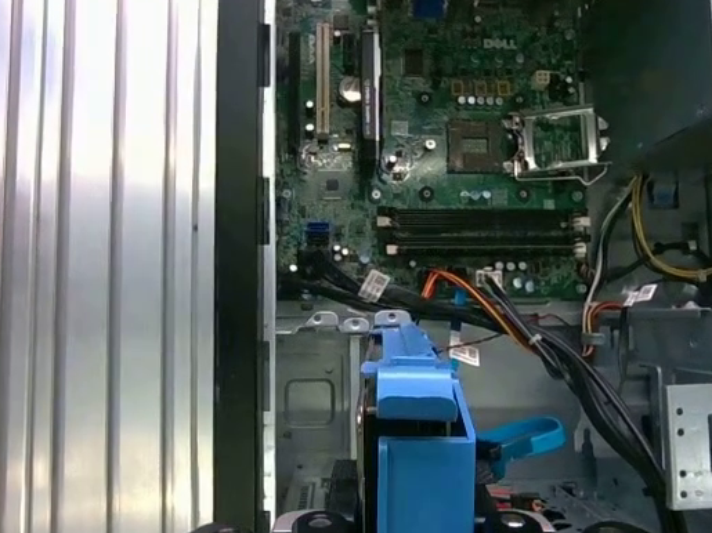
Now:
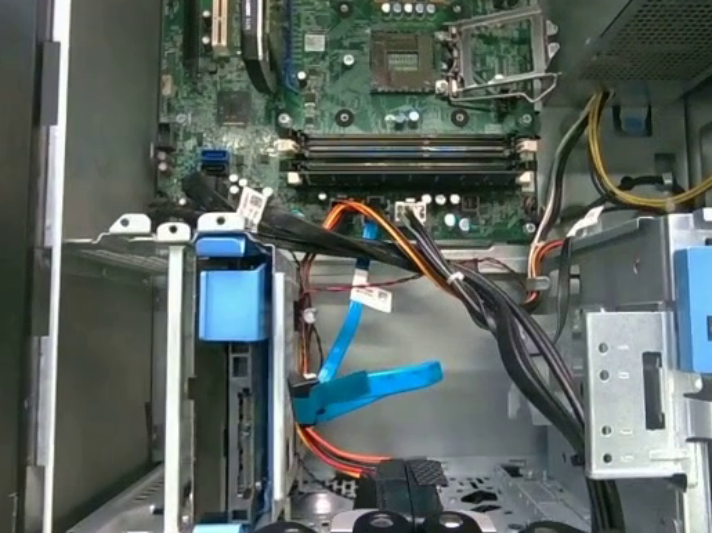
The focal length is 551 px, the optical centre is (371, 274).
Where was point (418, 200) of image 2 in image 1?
[494, 268]
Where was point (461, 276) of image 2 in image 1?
[539, 338]
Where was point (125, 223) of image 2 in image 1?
[317, 318]
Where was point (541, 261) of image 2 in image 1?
[595, 319]
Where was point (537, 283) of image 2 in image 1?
[593, 339]
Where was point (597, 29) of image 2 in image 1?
[651, 140]
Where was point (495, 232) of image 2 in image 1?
[553, 291]
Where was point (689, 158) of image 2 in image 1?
[709, 226]
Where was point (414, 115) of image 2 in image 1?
[486, 193]
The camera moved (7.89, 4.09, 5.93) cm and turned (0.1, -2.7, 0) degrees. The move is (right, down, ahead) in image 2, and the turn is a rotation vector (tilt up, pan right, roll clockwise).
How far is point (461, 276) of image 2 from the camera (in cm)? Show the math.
Same point in image 1: (539, 338)
Lens distortion: small
Corrected for the turn = (539, 338) rotated by (-0.1, 2.7, 0) degrees = (568, 340)
Disparity in x = 568 - 461 = 107 px
Pixels from centre = 568 - 371 = 197 px
Depth = (focal length · move right - pixels from centre · move ahead) / disparity = (551 · 7.89 - 197 · 5.93) / 107 = (4347.39 - 1168.21) / 107 = 3179.18 / 107 = 29.7 cm
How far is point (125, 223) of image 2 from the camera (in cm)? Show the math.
Same point in image 1: (317, 318)
Lens distortion: small
Corrected for the turn = (317, 318) rotated by (-0.1, 2.7, 0) degrees = (343, 319)
Disparity in x = 343 - 125 = 218 px
Pixels from centre = 343 - 371 = -28 px
Depth = (focal length · move right - pixels from centre · move ahead) / disparity = (551 · 7.89 - (-28) · 5.93) / 218 = (4347.39 - (-166.04)) / 218 = 4513.43 / 218 = 20.7 cm
